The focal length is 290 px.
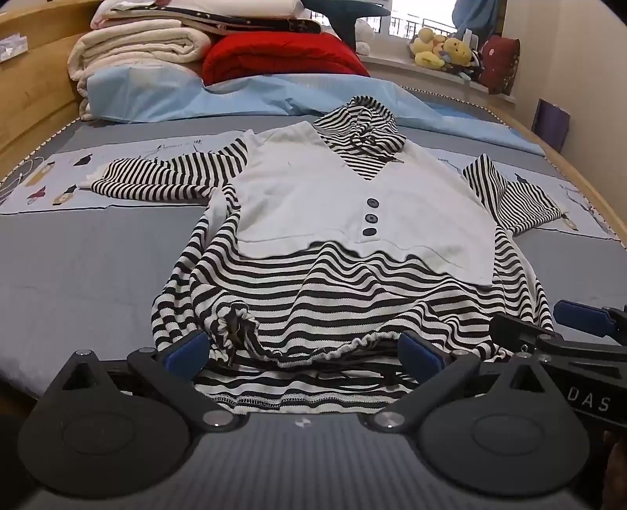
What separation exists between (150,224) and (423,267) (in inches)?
15.93

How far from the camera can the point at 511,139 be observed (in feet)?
2.823

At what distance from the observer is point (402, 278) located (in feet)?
1.105

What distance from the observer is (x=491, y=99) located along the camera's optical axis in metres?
1.179

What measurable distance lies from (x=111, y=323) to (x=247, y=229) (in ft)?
0.709

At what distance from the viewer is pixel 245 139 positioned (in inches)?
22.50

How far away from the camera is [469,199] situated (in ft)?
1.668

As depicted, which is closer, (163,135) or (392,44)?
(163,135)

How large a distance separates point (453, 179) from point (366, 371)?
47.6 centimetres

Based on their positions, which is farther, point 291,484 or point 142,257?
point 142,257

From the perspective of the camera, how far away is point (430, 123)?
2.568 ft

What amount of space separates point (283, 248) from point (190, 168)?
0.277 metres

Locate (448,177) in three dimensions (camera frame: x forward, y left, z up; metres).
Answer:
(0.550, -0.303, 0.181)

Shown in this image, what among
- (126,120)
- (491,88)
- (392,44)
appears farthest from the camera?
(392,44)

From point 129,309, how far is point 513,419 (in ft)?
1.191

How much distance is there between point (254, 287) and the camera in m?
0.314

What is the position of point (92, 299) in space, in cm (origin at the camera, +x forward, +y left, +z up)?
(30.5, 27.8, -4.7)

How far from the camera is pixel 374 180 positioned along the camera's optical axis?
1.718 ft

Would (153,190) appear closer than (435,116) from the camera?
Yes

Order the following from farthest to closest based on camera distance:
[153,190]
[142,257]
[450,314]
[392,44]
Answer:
[392,44], [153,190], [142,257], [450,314]

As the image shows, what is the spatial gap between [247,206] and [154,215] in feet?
0.534

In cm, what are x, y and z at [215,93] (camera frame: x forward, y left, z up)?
(81.2, 29.5, 55.8)

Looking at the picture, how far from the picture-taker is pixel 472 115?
3.379 ft
